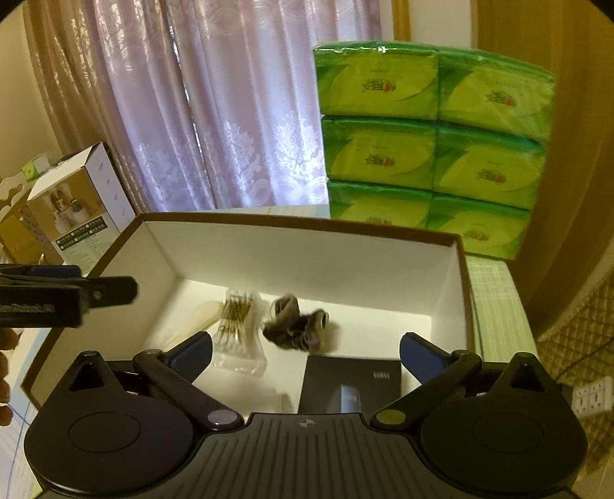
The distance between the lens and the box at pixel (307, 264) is 28 centimetres.
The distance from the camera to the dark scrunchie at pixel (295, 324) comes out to 27 centimetres.
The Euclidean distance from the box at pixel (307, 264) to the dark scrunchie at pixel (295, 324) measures 6 centimetres.
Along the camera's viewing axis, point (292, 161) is 128 centimetres out.
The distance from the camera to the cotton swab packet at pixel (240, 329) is 28 centimetres.
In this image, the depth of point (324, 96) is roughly 28 centimetres.
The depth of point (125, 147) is 118 centimetres.
